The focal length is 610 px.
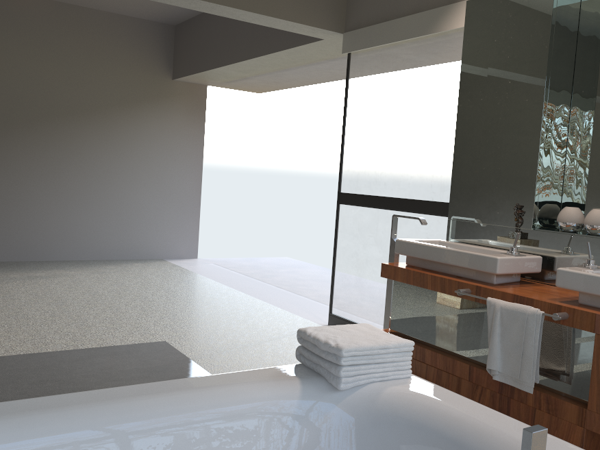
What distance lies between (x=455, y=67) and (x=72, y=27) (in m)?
4.38

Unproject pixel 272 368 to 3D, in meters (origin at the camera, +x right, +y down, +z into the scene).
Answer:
(-0.09, 0.50, 2.13)

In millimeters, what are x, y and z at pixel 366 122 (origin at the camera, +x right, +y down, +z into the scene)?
(806, -1240, 7317)

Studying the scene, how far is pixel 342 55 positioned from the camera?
5502 mm

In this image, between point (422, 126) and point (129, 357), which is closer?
point (129, 357)

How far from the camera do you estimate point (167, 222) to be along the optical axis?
793 cm

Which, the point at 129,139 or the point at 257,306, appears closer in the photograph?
the point at 257,306

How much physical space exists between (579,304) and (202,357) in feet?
7.41

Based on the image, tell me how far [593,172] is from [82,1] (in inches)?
233

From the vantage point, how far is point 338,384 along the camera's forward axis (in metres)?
1.97

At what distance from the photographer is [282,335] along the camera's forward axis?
451 centimetres

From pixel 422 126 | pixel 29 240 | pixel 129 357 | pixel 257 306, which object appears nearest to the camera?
pixel 129 357

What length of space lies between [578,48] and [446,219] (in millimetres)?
2968

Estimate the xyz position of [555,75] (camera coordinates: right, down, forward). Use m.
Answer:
(1.36, -0.80, 3.22)

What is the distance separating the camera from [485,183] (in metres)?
3.51

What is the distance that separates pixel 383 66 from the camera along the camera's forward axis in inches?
420

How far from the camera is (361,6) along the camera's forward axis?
4.54m

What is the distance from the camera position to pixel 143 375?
346 cm

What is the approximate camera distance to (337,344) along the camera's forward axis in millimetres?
2017

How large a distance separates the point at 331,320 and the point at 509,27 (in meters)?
2.59

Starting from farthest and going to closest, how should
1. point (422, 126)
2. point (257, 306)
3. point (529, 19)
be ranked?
1. point (422, 126)
2. point (257, 306)
3. point (529, 19)

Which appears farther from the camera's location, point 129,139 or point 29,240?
point 129,139

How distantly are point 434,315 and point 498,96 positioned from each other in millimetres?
1289
